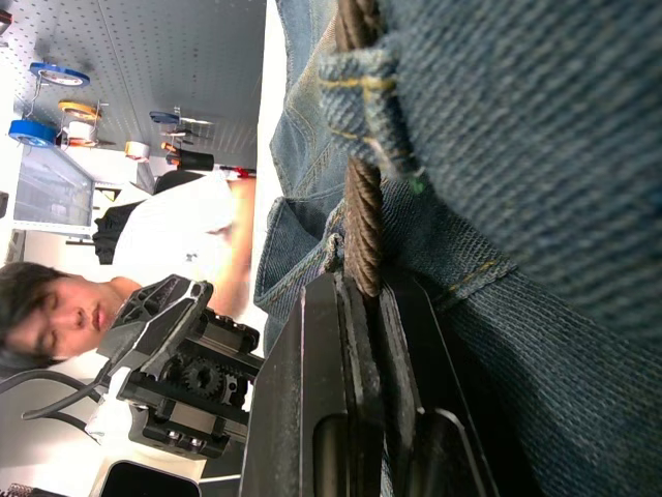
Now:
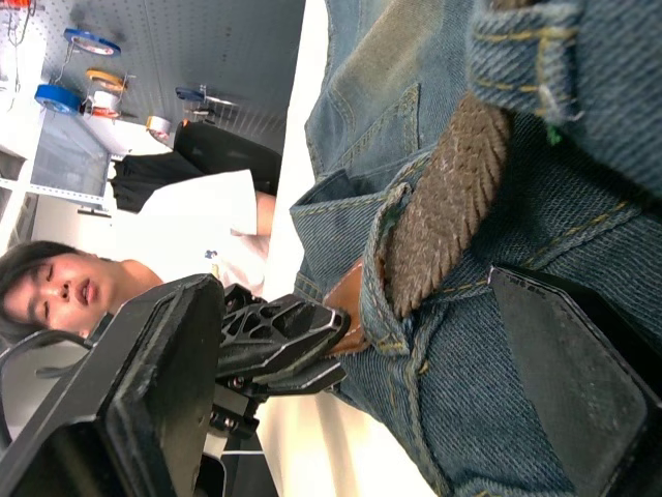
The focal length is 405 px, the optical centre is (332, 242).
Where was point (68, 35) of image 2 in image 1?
[35, 69]
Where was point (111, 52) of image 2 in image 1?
[80, 82]
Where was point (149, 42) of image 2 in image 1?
[117, 70]
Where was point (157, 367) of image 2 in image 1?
on the gripper
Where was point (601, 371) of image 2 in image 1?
on the gripper
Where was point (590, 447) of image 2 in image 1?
on the gripper
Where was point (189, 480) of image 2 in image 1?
on the gripper
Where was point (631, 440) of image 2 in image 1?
on the gripper
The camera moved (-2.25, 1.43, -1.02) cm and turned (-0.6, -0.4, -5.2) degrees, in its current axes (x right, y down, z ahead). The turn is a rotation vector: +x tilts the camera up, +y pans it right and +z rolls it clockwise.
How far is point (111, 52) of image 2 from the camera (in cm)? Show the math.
In image 1: (80, 82)
Lens distortion: small
Corrected for the turn = (80, 82) rotated by (0.6, 0.4, 5.2) degrees = (98, 56)
Shift in x = 98 - 111 = -13 px
Pixels from centre = 98 - 332 = -234 px
Depth = (focal length · move right - pixels from centre · move ahead) / shift = (405 · (-2.25) - (-234) · (-1.02)) / (-13) = (-911.25 - 238.68) / (-13) = -1149.93 / (-13) = 88.5 cm
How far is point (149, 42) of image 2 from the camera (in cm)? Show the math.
In image 1: (117, 70)
Lens distortion: small
Corrected for the turn = (117, 70) rotated by (0.6, 0.4, 5.2) degrees = (136, 47)
Shift in x = 136 - 149 = -13 px
Pixels from centre = 136 - 332 = -196 px
Depth = (focal length · move right - pixels from centre · move ahead) / shift = (405 · (-2.25) - (-196) · (-1.02)) / (-13) = (-911.25 - 199.92) / (-13) = -1111.17 / (-13) = 85.5 cm
